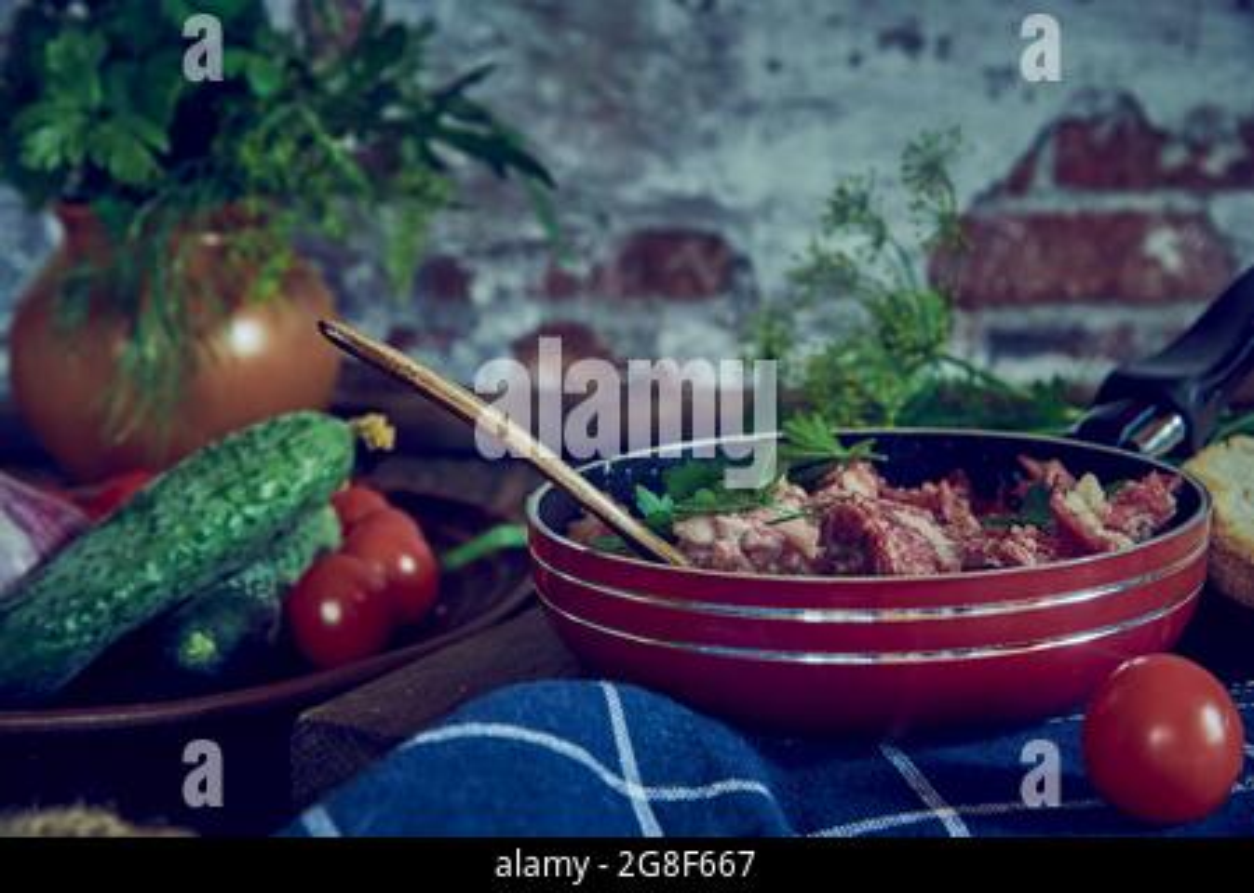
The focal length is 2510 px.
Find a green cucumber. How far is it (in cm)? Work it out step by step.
Pixel: (244, 606)
Edges: (177, 671), (336, 517)
Size in pixels = √((336 − 177)² + (671 − 517)²) = 221 px
Real size ≈ 8.0 cm
Distance = focal length × real size ÷ size in pixels = 2510 × 8.0 ÷ 221 = 90.9 cm
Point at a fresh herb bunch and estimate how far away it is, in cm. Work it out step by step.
Pixel: (892, 313)
Edges: (839, 182), (937, 422)
Size in pixels = √((937 − 839)² + (422 − 182)²) = 259 px
Real size ≈ 10.1 cm
Distance = focal length × real size ÷ size in pixels = 2510 × 10.1 ÷ 259 = 97.9 cm
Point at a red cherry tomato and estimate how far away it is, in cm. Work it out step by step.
Pixel: (1163, 740)
Edges: (1138, 659), (1188, 819)
Size in pixels = √((1188 − 1138)² + (819 − 659)²) = 168 px
Real size ≈ 4.6 cm
Distance = focal length × real size ÷ size in pixels = 2510 × 4.6 ÷ 168 = 68.7 cm
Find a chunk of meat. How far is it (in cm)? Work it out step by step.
Pixel: (755, 537)
Edges: (677, 542), (816, 531)
Size in pixels = √((816 − 677)² + (542 − 531)²) = 139 px
Real size ≈ 4.2 cm
Distance = focal length × real size ÷ size in pixels = 2510 × 4.2 ÷ 139 = 75.8 cm
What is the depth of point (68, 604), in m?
0.863
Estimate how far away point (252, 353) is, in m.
1.093
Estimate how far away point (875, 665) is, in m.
0.712
